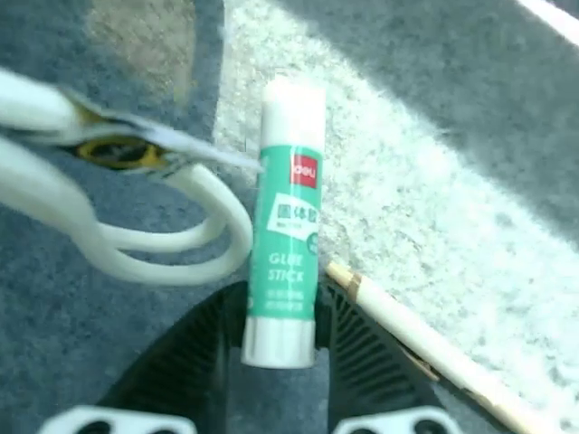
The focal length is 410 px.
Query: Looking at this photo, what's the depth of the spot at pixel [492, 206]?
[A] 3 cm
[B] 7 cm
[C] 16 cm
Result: C
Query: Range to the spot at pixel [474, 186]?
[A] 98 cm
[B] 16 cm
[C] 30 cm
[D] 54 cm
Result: B
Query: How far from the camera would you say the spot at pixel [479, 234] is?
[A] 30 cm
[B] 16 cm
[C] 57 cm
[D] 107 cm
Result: B
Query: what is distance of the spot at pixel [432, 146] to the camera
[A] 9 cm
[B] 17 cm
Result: B
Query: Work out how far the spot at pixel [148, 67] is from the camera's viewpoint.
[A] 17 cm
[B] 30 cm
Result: A
